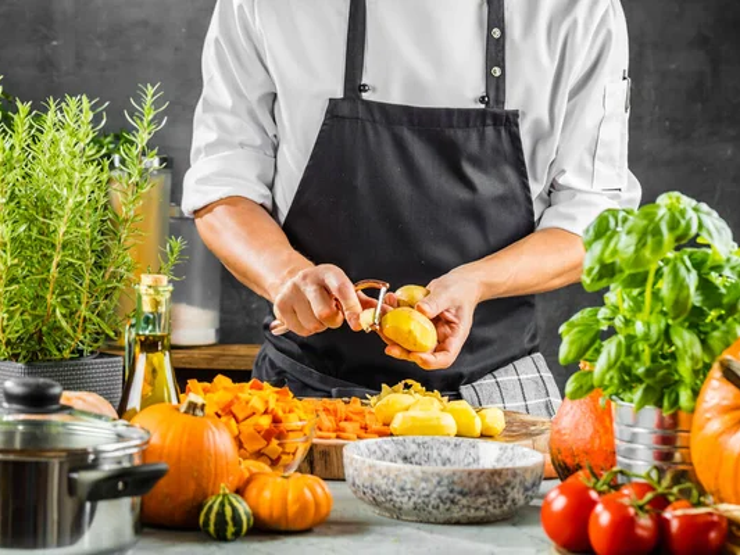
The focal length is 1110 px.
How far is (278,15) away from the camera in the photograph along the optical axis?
2.33 metres

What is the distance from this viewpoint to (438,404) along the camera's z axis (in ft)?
5.45

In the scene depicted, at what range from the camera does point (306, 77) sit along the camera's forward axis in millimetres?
2312

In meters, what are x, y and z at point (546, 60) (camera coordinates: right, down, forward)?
(0.37, -0.45, 2.31)

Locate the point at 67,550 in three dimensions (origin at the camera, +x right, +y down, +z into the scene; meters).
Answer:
(-0.28, 0.25, 1.04)

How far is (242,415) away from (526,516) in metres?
0.38

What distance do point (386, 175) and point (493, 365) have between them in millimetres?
455

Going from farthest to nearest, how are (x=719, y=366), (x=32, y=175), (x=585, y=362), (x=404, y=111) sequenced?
(x=404, y=111)
(x=32, y=175)
(x=585, y=362)
(x=719, y=366)

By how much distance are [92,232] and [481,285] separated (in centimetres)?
75

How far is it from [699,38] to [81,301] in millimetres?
2664

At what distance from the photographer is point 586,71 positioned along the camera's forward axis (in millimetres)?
2377

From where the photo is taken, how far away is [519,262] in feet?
7.23

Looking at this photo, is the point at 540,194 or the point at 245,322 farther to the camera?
the point at 245,322

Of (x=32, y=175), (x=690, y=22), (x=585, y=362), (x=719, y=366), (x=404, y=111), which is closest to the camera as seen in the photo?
(x=719, y=366)

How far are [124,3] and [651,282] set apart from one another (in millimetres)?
3113

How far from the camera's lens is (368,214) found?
2295mm

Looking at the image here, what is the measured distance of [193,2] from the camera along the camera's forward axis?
12.7ft

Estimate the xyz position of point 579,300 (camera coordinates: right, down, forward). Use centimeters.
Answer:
(71, 8, 373)

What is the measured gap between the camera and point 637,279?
3.90ft

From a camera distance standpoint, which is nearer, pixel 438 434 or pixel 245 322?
pixel 438 434

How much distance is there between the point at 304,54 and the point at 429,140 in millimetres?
317

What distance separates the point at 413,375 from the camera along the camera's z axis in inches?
88.8
